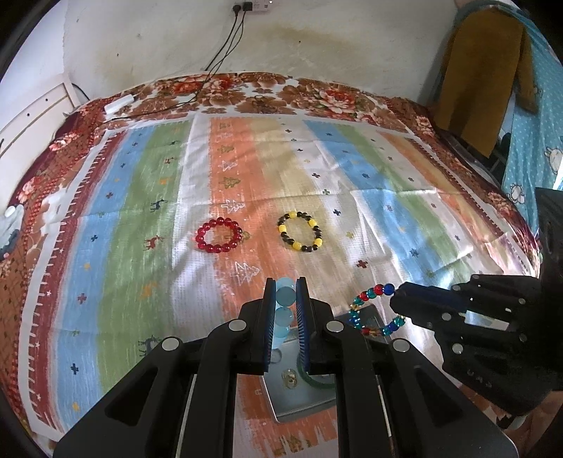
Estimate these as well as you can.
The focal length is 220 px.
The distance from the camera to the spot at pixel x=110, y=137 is 19.0 inches.
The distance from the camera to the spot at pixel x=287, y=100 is 30.7 inches.
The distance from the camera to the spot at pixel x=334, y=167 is 20.3 inches.
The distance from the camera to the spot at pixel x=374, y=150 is 25.5 inches.
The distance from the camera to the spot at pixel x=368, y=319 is 8.3 inches.
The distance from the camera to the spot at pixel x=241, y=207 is 15.0 inches.
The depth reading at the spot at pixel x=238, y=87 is 30.2 inches.
